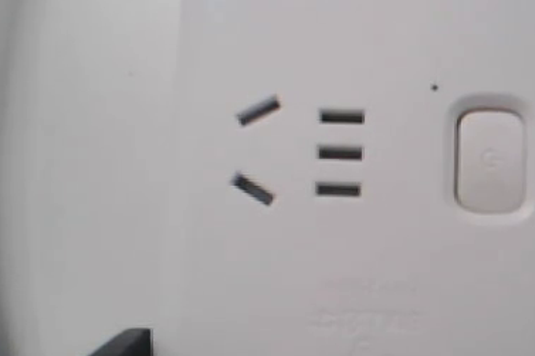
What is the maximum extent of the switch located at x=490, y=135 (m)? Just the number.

0.017

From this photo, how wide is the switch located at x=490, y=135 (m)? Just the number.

0.011

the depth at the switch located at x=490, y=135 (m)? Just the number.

0.114

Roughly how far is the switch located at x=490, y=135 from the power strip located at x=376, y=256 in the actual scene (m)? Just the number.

0.027

